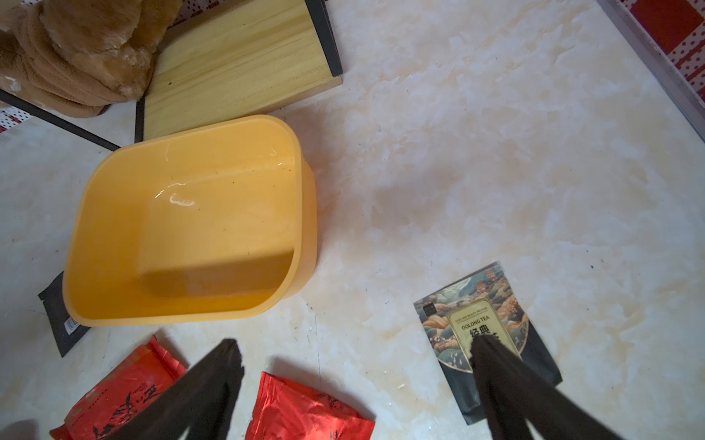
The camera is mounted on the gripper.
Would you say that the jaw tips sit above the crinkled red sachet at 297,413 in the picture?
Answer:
Yes.
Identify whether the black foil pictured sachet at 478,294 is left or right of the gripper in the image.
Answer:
From what I can see, right.
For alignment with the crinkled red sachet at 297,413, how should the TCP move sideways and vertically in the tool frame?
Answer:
That's 1.9 in to the left and 5.7 in down.
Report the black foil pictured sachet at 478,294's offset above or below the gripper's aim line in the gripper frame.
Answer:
In the tool frame, the vertical correction needed to align with the black foil pictured sachet at 478,294 is 2.4 in down.
